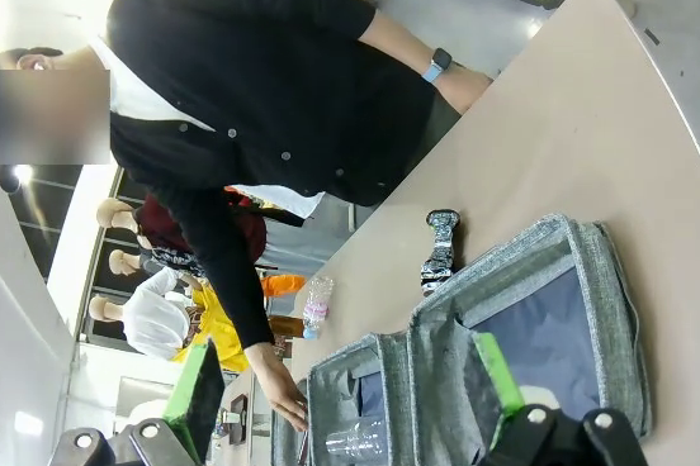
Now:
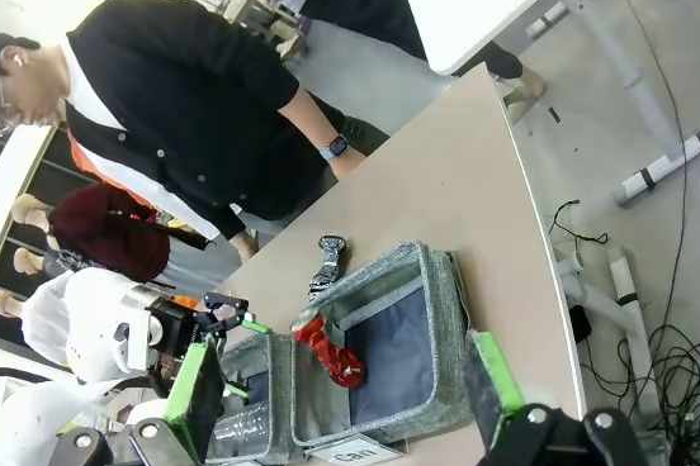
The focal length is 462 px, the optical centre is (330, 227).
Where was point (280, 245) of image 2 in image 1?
[381, 222]
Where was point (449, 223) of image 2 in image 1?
[591, 184]
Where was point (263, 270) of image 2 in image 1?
[365, 253]
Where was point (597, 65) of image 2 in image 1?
out of view
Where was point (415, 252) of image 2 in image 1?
[560, 231]
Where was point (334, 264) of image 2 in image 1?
[448, 244]
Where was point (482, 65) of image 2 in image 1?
out of view
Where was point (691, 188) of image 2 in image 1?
out of view
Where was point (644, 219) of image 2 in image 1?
out of view
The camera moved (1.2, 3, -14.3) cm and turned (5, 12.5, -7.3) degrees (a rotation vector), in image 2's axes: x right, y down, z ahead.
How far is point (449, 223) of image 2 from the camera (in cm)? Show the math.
Match in image 1: (591, 184)
Lens distortion: too large to triangulate
Depth by eye ≈ 64.0 cm
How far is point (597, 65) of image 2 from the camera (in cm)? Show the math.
Match in image 1: out of view, so can't triangulate
Depth by eye ≈ 157.0 cm
